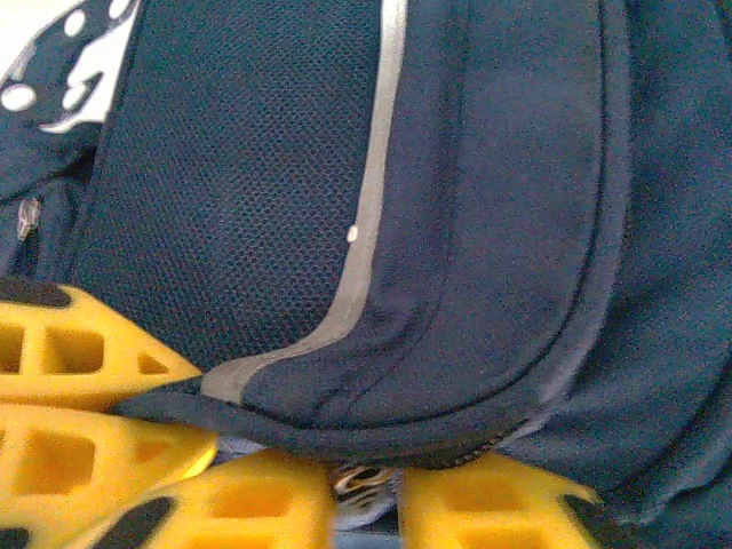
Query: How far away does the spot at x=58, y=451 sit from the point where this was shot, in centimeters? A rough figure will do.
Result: I'd estimate 8cm.
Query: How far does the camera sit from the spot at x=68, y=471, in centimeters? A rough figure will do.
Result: Depth: 8cm.
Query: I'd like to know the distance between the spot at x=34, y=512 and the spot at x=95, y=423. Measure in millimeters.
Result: 16mm or so.
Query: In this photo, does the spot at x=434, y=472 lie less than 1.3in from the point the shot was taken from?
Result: no
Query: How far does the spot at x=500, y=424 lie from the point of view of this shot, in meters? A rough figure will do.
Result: Close to 0.07m.
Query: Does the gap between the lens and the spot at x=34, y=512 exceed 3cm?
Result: yes
